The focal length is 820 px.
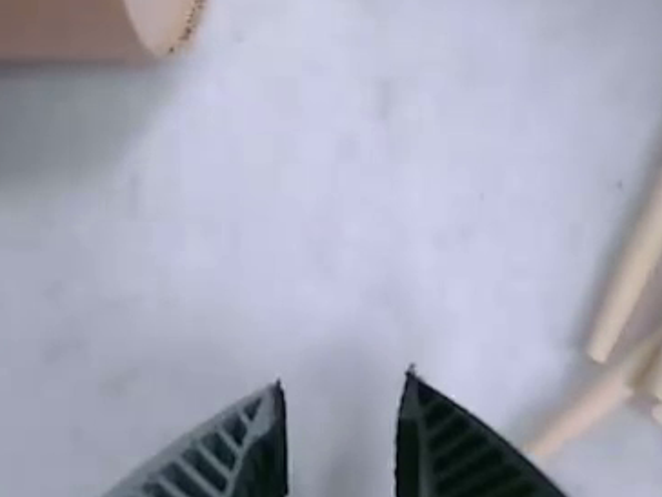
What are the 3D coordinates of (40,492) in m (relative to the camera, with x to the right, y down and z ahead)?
(-0.058, 0.048, 0.163)

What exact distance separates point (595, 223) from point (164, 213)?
0.085m

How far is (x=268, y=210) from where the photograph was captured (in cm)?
16.5

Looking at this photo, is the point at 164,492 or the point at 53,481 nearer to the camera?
the point at 164,492

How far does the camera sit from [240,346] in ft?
0.521

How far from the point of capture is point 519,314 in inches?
5.91

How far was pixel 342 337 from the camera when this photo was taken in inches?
6.17

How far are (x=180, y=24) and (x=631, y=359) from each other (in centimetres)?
10.1

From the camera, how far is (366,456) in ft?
0.499

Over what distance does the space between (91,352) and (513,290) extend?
0.084 m

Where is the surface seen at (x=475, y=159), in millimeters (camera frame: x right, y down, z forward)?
(28, -17, 157)

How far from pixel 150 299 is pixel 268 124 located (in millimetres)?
43

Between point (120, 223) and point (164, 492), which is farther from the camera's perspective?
point (120, 223)

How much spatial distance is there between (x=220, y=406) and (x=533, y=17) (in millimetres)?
97

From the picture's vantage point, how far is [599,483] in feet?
0.469

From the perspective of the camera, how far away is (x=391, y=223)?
15.9 cm

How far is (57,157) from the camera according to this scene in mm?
177

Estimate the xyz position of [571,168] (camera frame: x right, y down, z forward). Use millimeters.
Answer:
(45, -15, 153)

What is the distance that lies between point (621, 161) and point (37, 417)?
0.123 meters

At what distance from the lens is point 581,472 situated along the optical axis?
0.144m
